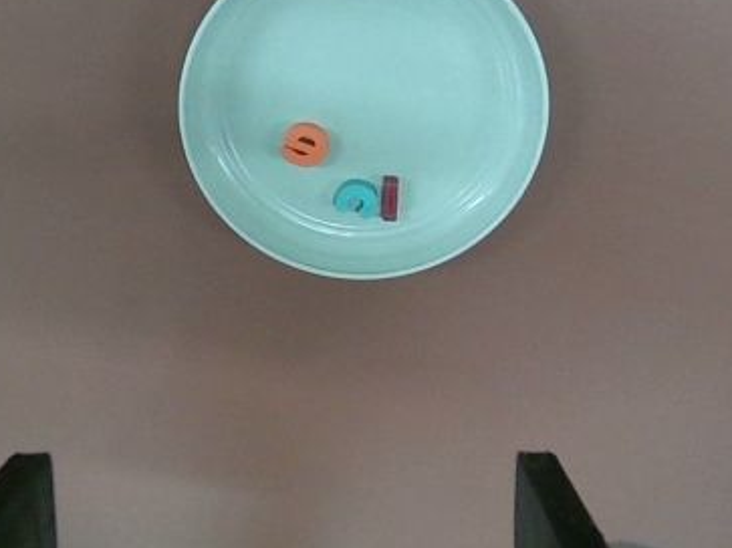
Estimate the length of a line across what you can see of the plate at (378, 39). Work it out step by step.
Actual span ≈ 19.7 cm
Edge pixels: (180, 106), (547, 106)
Span in pixels = 547 − 180 = 367 px
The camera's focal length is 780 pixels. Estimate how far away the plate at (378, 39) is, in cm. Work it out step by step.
Depth = focal length × actual span / span in pixels = 780 × 19.7 / 367 = 41.9 cm
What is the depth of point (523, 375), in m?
0.52
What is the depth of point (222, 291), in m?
0.50
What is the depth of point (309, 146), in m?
0.45
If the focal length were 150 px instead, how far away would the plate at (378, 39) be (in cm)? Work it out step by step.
Depth = focal length × actual span / span in pixels = 150 × 19.7 / 367 = 8.1 cm
